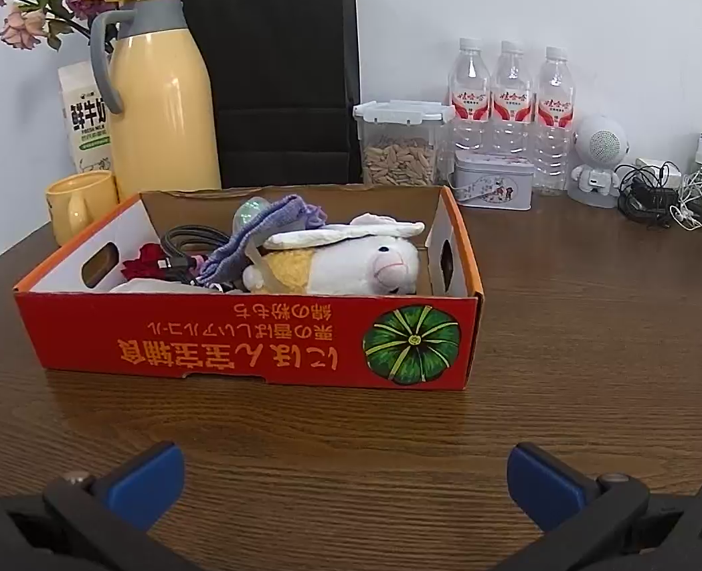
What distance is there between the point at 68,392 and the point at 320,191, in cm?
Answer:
Roughly 30.2cm.
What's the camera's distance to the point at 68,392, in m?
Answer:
Estimated at 0.319m.
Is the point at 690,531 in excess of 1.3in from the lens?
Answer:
Yes.
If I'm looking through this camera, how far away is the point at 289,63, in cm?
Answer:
Maybe 62.6cm.
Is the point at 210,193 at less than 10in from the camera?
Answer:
No.
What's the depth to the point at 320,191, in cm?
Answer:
Approximately 49.4cm.
